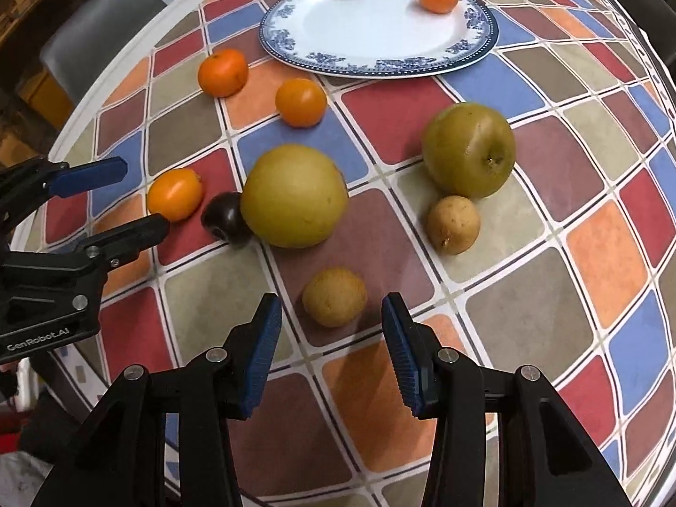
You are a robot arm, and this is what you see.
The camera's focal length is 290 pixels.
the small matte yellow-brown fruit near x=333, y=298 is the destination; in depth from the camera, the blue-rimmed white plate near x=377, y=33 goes closer
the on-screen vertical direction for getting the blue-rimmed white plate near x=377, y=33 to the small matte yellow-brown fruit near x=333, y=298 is down
